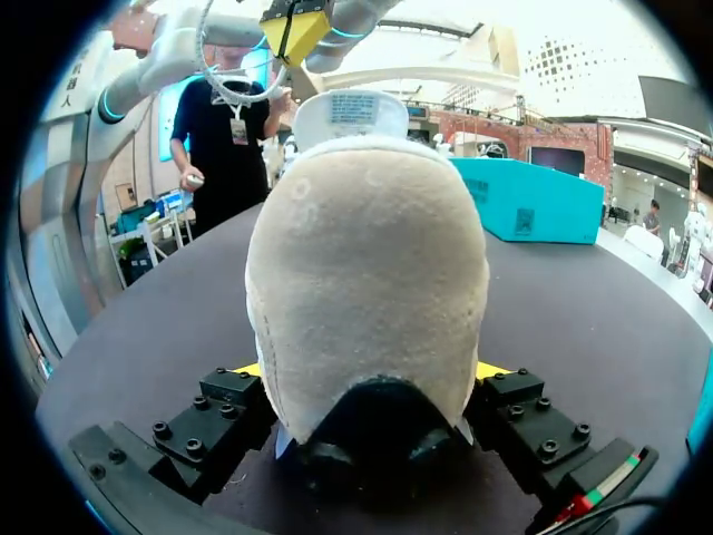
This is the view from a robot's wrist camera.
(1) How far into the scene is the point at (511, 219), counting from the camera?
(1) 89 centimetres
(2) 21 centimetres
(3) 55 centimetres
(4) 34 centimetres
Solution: 4
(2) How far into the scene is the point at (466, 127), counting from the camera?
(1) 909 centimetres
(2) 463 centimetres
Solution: 2
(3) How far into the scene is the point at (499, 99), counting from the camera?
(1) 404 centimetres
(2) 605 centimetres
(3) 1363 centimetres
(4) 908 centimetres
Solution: 1
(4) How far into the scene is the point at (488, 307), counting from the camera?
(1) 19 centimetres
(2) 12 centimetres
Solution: 1
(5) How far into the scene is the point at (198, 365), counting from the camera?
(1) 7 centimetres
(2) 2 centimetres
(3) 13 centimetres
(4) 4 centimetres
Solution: 3
